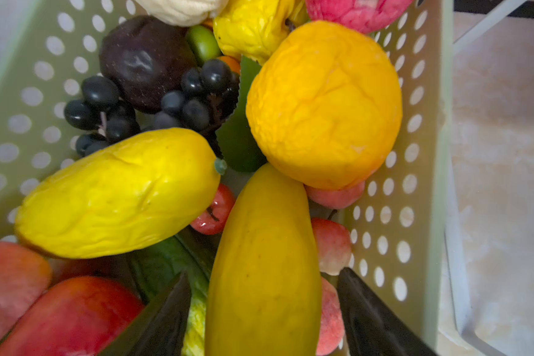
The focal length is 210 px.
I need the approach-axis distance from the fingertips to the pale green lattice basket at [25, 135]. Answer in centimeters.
About 4.4 centimeters along the axis.
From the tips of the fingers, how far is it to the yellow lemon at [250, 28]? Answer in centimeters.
About 13.6 centimeters straight-line.
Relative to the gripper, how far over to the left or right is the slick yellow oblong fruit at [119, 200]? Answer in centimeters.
Around 5.4 centimeters left.
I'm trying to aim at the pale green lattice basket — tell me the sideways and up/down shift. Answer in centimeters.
Correction is 12.6 centimeters left and 5.0 centimeters up.
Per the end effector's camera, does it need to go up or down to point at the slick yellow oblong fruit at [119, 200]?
The answer is up.
